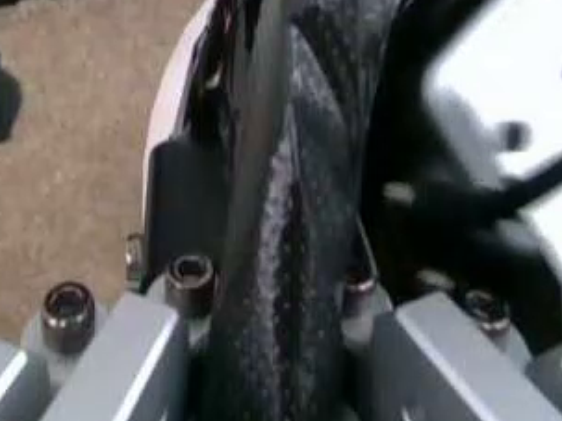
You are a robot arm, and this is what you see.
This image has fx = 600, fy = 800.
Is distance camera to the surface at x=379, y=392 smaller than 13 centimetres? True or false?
true
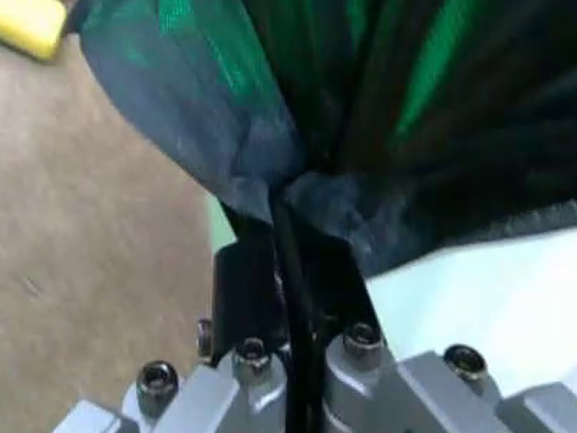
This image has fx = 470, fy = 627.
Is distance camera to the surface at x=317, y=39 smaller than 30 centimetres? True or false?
true
